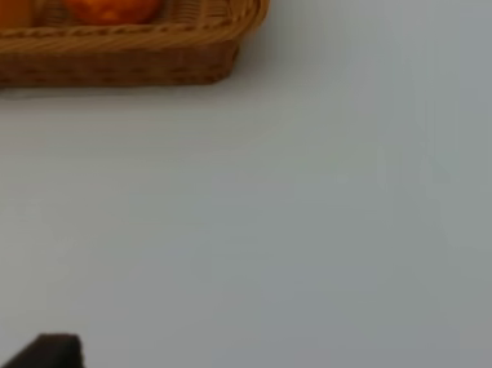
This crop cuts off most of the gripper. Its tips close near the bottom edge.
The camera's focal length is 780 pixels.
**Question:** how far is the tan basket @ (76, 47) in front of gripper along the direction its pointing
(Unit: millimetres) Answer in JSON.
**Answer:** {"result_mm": 381}

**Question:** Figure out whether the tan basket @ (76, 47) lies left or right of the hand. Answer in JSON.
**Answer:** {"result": "left"}

